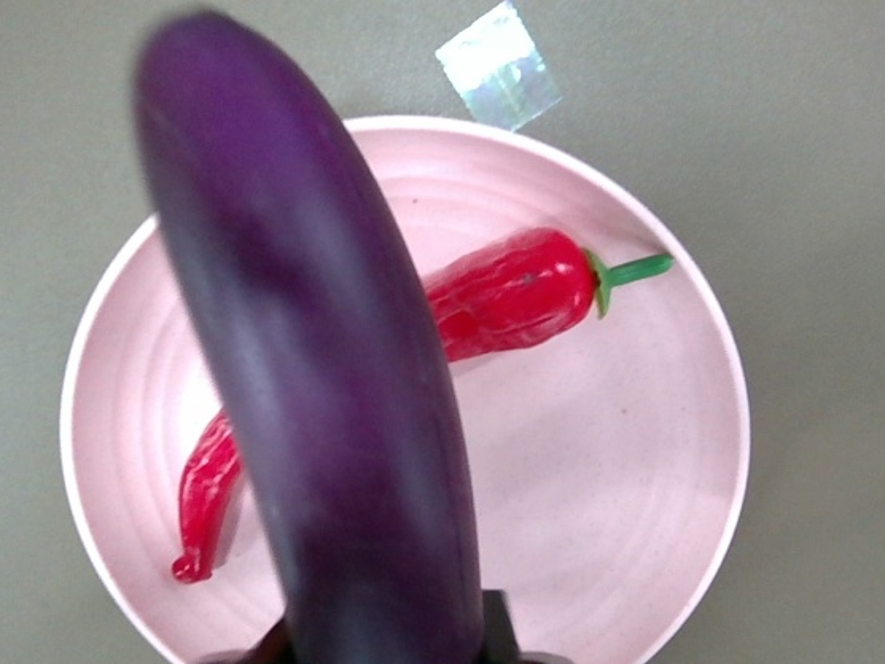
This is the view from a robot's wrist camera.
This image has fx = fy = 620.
Operator: How far to the left or right of where the gripper is pointing is the eggplant at (325, 446)? Reply in plain English.
Robot: From here, 0.8 cm to the left.
Operator: How far to the left or right of where the gripper is pointing is the red chili pepper at (506, 293)? Reply in plain English.
Robot: From here, 2.8 cm to the right.
Operator: How far to the left or right of where the gripper is pointing is the pink plate at (626, 476)? Reply in plain English.
Robot: From here, 6.9 cm to the right.
Operator: how far do I still have to push forward to be even with the pink plate at (626, 476)
Reply in plain English.
Robot: The pink plate at (626, 476): 3.4 cm.
Operator: Wrist camera view: which way, up or down, to aim the gripper at the red chili pepper at (506, 293)? Reply in plain English.
Robot: Up from the camera's view.
